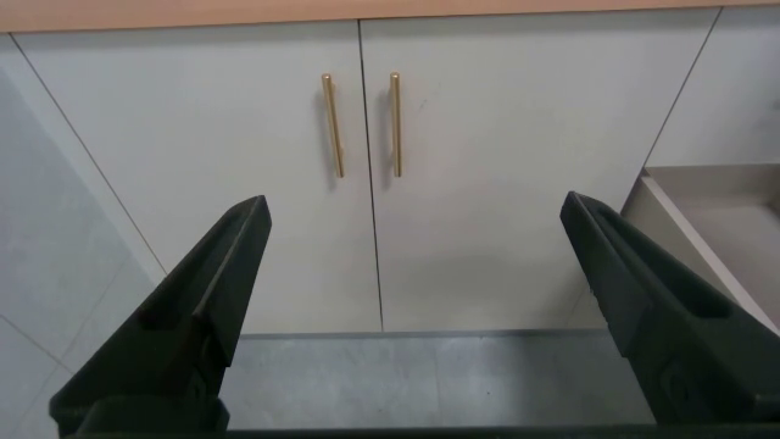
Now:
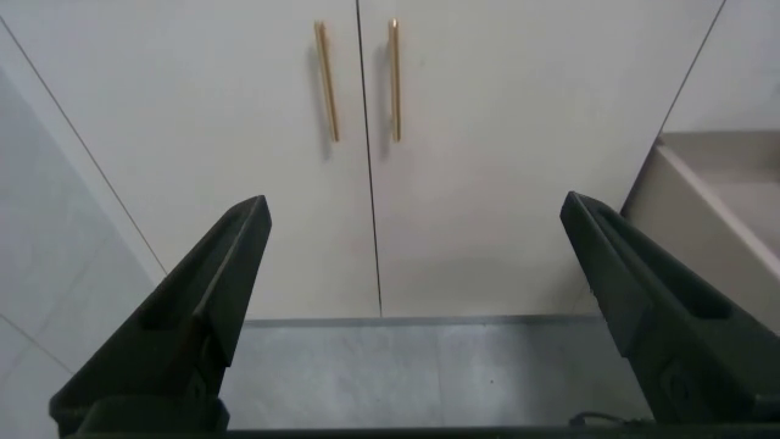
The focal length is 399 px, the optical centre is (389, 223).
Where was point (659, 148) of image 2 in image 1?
[644, 179]
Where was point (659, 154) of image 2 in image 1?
[644, 185]
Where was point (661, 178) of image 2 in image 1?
[645, 208]
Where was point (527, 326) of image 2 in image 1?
[522, 338]
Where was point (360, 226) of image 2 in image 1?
[362, 249]
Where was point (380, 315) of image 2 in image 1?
[381, 329]
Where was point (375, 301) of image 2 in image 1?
[376, 311]
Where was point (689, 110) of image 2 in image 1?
[671, 146]
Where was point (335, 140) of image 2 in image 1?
[340, 176]
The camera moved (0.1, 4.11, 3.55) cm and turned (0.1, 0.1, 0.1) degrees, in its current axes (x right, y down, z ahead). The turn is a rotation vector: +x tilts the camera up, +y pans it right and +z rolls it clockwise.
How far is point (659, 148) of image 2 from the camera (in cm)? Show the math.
Same point in image 1: (644, 179)
Lens distortion: small
Without the rotation = (644, 179) rotated by (-0.1, -0.1, -0.1) degrees = (643, 179)
Shift in y = 179 − 148 = 31 px
Pixels from centre = 179 − 223 = -44 px
Depth = (focal length × move down − pixels from centre × move ahead) / shift = (399 × 4.11 − (-44) × 3.55) / 31 = (1639.89 − (-156.2)) / 31 = 1796.09 / 31 = 57.9 cm
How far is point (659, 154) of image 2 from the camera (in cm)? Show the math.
Same point in image 1: (644, 185)
Lens distortion: small
Without the rotation = (644, 185) rotated by (-0.1, -0.1, -0.1) degrees = (643, 185)
Shift in y = 185 − 154 = 31 px
Pixels from centre = 185 − 223 = -38 px
Depth = (focal length × move down − pixels from centre × move ahead) / shift = (399 × 4.11 − (-38) × 3.55) / 31 = (1639.89 − (-134.9)) / 31 = 1774.79 / 31 = 57.3 cm
